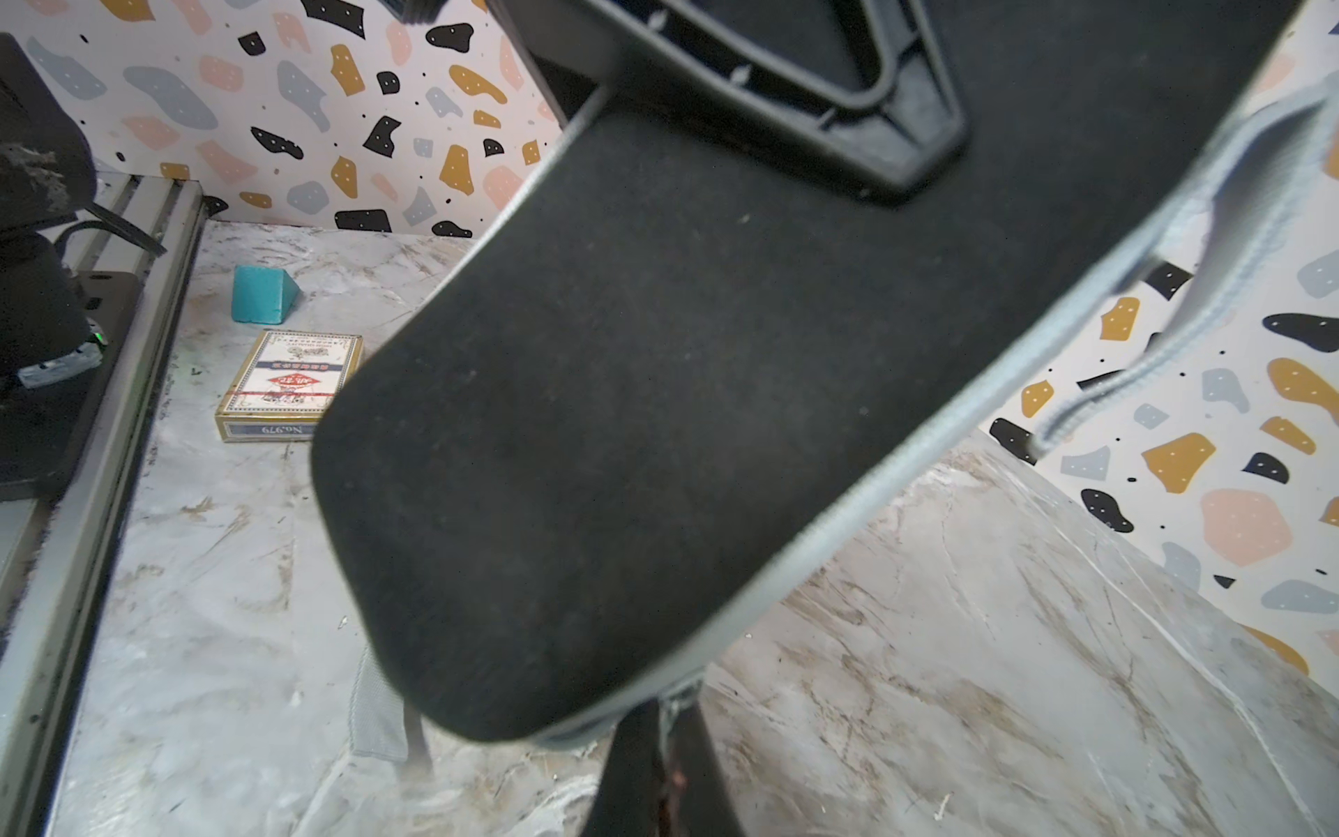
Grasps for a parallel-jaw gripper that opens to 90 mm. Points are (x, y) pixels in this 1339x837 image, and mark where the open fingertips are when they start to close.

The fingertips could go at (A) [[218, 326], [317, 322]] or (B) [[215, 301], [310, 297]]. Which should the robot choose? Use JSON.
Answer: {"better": "B", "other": "misses"}

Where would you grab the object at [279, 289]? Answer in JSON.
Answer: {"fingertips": [[224, 292], [307, 301]]}

